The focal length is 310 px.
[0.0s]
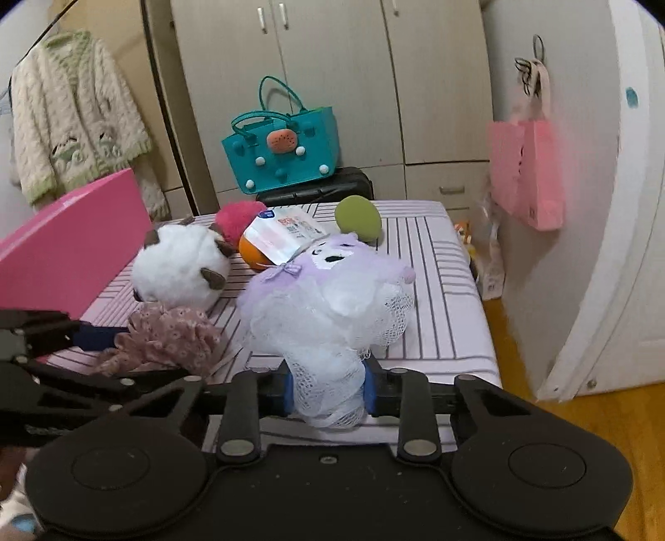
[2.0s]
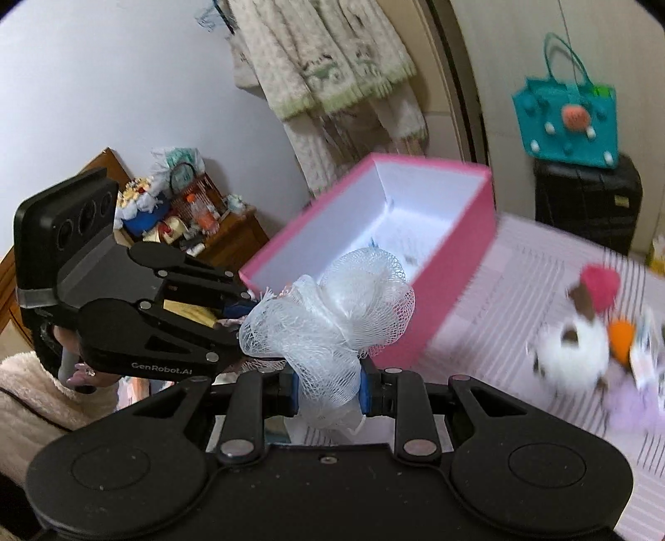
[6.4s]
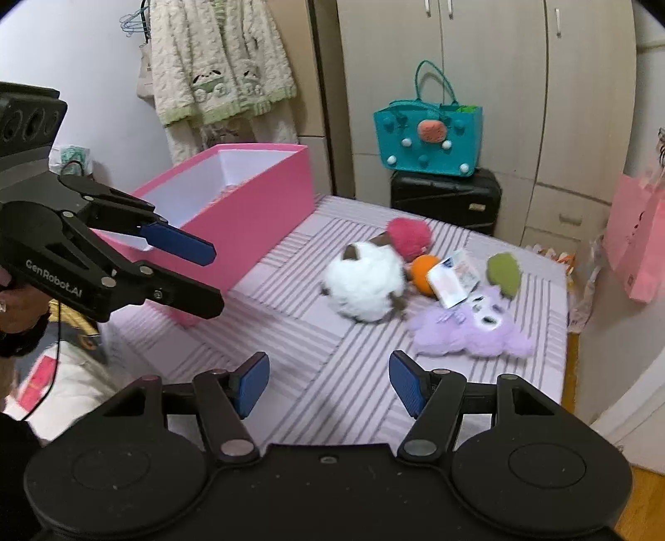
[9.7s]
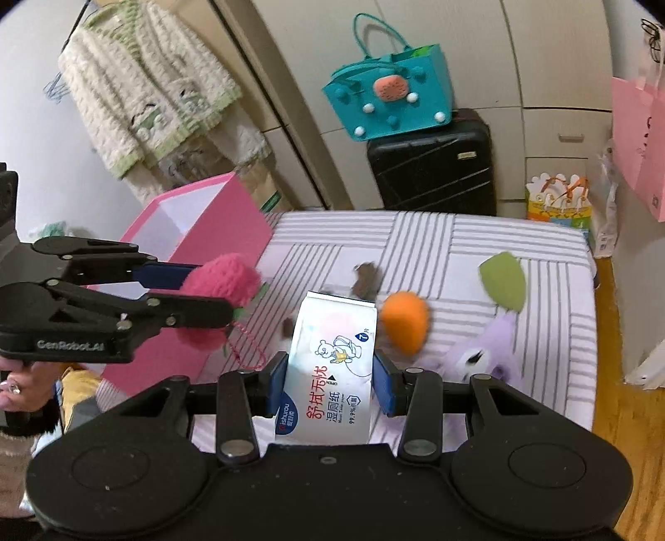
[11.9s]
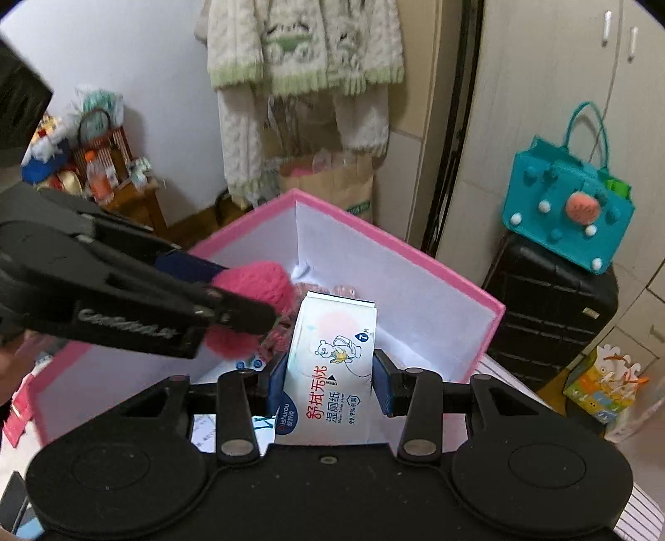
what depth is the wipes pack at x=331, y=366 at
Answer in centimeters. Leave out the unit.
14.6
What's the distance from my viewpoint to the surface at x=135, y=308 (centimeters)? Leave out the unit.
7.9
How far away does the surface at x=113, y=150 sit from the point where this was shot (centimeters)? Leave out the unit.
72.9
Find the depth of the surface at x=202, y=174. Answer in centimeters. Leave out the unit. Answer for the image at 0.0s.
119.7
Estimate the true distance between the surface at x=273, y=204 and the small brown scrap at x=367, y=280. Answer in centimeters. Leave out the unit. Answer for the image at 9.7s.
99.5
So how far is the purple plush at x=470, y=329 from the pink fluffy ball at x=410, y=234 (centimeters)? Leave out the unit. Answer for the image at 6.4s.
15.2
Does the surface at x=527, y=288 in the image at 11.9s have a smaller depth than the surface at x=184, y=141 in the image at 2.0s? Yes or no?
Yes
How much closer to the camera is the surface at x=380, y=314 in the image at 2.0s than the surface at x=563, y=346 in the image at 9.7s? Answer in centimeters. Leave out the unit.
6.6
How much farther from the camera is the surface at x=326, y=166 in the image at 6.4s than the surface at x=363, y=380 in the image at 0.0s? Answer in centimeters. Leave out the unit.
118.9
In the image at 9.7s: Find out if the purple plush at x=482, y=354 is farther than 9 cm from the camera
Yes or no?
Yes
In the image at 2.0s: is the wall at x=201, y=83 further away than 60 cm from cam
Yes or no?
Yes
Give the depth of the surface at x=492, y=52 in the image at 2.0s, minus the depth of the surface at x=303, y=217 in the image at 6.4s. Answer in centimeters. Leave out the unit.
16.5
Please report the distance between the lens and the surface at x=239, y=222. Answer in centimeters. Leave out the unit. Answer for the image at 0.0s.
29.2
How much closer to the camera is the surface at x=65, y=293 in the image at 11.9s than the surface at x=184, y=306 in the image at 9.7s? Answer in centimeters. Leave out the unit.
8.5
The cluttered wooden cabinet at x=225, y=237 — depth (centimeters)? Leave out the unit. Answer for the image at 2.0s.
109.4
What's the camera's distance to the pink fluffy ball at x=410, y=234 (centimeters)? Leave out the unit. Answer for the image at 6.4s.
35.1
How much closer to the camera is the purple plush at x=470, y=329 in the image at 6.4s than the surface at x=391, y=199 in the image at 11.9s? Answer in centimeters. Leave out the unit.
92.0
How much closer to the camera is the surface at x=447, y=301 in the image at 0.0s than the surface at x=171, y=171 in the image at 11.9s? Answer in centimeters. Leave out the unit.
93.8
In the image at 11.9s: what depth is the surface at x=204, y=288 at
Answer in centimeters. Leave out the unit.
12.3
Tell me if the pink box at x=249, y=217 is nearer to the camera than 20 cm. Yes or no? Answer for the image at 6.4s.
No
